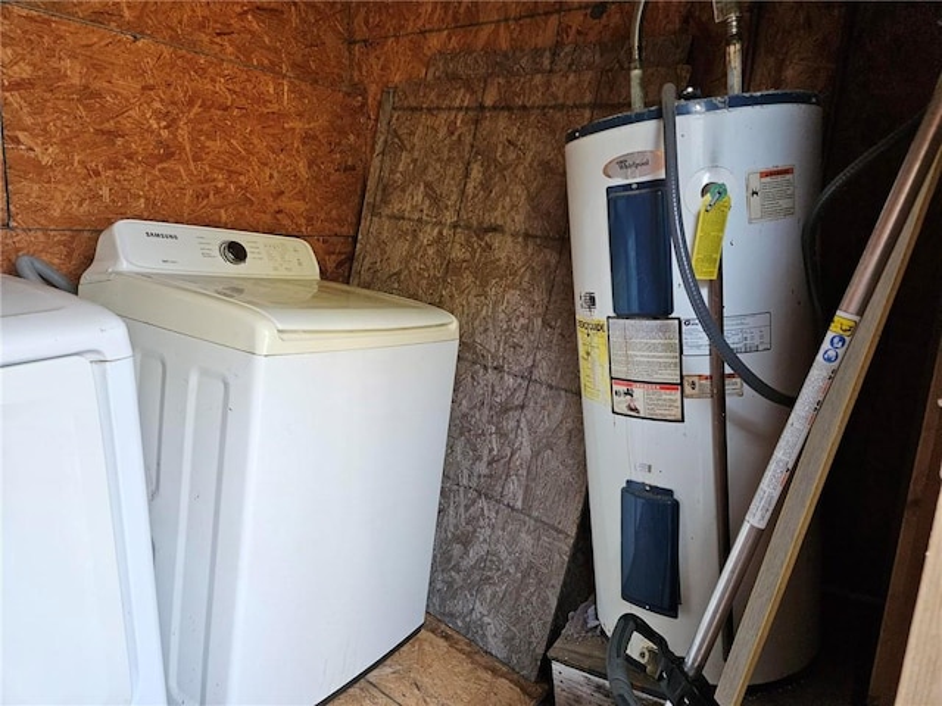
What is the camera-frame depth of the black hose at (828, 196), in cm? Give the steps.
Edge pixels: (922, 111), (817, 333)
True size across the view ≈ 43.2 cm
Size in the image = √((922 - 817)² + (333 - 111)²) = 246 px
Focal length ≈ 610 px
Distance = focal length × true size / size in the image = 610 × 43.2 / 246 = 107.1 cm
